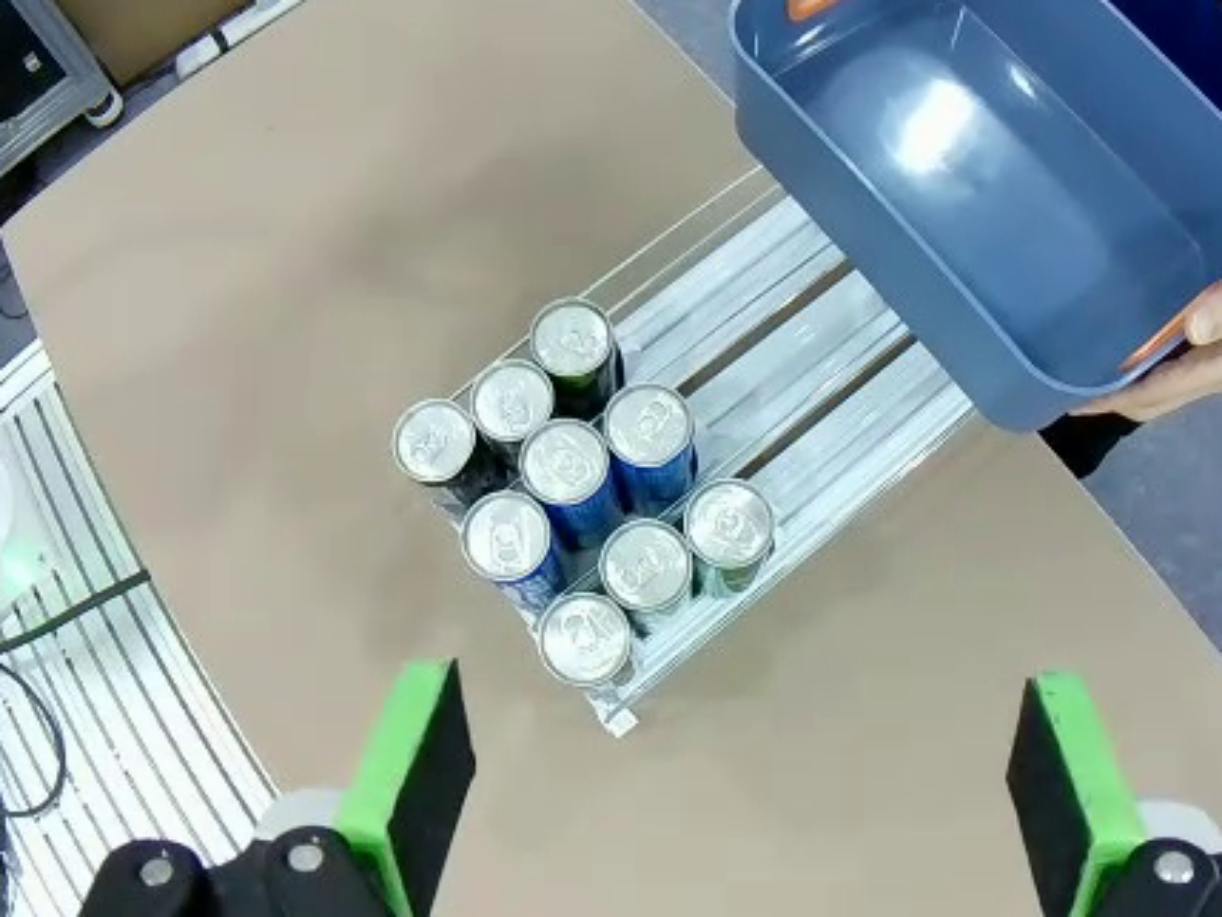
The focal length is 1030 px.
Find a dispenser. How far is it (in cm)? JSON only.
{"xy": [810, 340], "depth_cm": 75.3}
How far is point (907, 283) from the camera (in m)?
0.50
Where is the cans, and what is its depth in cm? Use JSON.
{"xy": [571, 514], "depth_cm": 58.8}
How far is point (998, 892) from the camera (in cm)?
63.5
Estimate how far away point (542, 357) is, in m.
0.62
